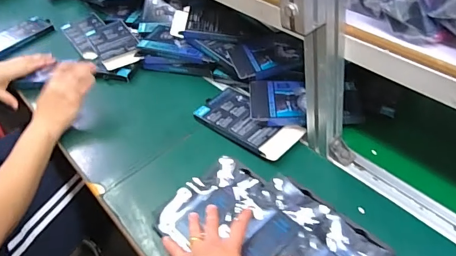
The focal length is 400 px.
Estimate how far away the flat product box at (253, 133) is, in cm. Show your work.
Edge pixels: (209, 99), (290, 149)
True span ≈ 16.8 cm
Span in pixels = √((290 − 209)² + (149 − 99)²) = 95 px
Distance = focal length × true span / span in pixels = 400 × 16.8 / 95 = 70.7 cm
